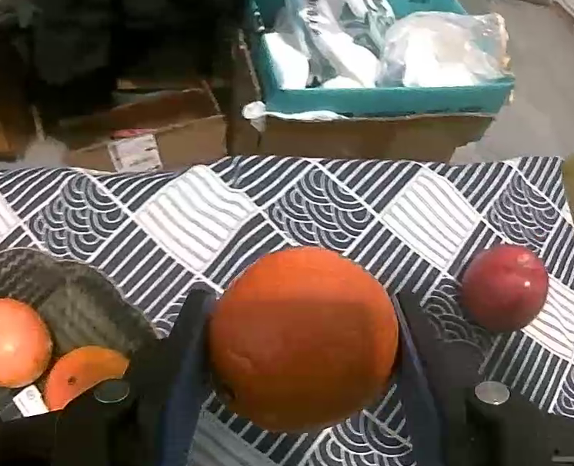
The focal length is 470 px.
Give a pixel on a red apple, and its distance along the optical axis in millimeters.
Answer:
(504, 288), 330 millimeters

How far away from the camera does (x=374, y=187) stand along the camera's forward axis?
0.407m

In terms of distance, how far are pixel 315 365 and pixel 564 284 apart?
40.4cm

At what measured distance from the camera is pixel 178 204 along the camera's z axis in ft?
1.208

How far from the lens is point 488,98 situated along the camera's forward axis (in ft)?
1.934

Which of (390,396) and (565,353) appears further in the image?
(565,353)

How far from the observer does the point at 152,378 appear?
0.084 m

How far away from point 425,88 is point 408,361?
1.698 feet

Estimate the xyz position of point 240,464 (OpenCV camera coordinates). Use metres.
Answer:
(-0.029, 0.144, 0.267)

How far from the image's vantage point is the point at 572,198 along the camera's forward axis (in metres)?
0.143

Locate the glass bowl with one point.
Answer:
(87,284)

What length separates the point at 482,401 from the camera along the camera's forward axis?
75mm

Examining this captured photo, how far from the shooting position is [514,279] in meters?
0.329

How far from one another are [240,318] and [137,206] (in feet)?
0.942

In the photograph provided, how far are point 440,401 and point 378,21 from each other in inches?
24.14

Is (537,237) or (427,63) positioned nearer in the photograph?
(537,237)

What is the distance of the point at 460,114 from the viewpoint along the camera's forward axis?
60.3 centimetres

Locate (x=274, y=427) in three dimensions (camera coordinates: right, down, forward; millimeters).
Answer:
(-3, 45, 102)

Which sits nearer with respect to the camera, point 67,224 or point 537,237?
point 67,224
